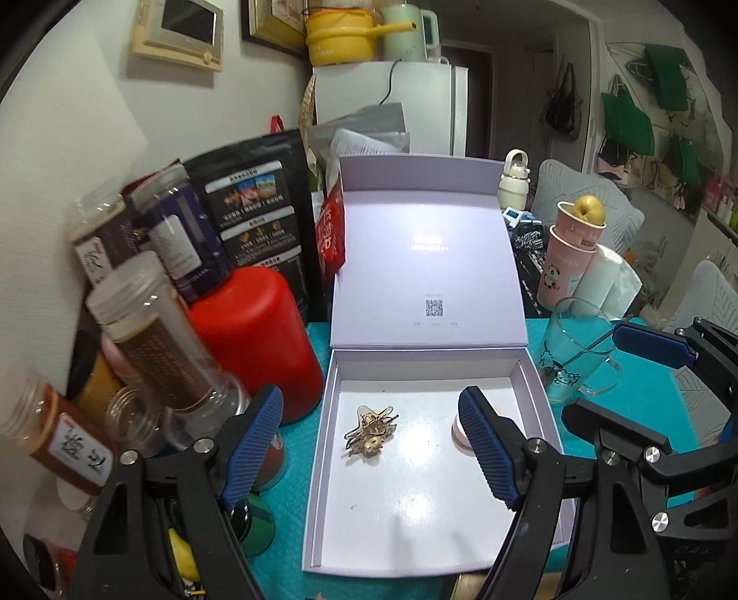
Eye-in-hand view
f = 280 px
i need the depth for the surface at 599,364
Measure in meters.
0.220 meters

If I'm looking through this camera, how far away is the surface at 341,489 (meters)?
0.232 meters

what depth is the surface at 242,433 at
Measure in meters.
0.080 meters

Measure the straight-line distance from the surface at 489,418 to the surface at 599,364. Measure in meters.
0.239 meters

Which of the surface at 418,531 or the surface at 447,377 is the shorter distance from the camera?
The surface at 418,531

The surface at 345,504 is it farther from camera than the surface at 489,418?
Yes

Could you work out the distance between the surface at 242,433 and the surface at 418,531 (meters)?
0.216 meters

